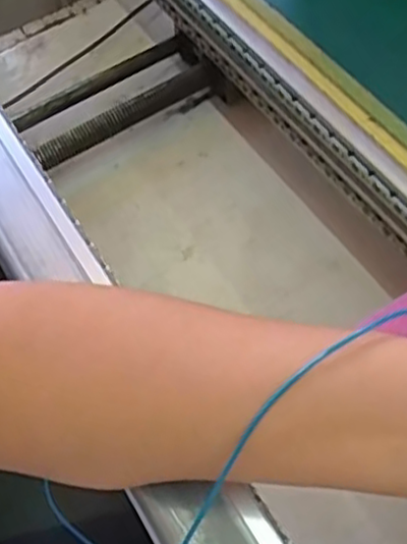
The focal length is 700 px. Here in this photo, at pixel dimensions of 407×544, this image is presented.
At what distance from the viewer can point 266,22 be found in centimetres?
48.9

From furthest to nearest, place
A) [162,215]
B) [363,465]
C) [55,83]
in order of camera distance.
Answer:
[55,83] → [162,215] → [363,465]

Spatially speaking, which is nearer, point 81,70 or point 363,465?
point 363,465

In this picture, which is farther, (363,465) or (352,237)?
(352,237)

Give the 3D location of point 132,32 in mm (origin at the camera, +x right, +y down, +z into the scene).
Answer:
(-67, -228, 648)

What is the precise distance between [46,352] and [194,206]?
0.901ft

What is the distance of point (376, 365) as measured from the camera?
284mm

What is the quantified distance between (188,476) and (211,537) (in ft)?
0.108

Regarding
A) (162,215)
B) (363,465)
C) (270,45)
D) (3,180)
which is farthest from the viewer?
(162,215)

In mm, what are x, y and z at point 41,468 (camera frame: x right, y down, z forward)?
(-72, 86, 320)

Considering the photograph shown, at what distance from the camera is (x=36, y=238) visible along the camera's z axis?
403mm

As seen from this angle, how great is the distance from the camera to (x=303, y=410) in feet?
0.935

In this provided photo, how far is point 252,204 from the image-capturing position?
1.795 feet

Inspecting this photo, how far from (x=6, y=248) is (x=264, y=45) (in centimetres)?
23.3

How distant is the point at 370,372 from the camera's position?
0.931ft

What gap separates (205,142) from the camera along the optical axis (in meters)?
0.577

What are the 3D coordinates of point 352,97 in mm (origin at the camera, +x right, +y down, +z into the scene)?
(96, -113, 450)

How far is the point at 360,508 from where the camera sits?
0.437 meters

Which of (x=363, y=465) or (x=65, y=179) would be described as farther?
(x=65, y=179)

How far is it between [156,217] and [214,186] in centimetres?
5.3

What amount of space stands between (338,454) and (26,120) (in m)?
0.388

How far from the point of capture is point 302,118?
0.474 m

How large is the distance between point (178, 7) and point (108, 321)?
34.0 centimetres
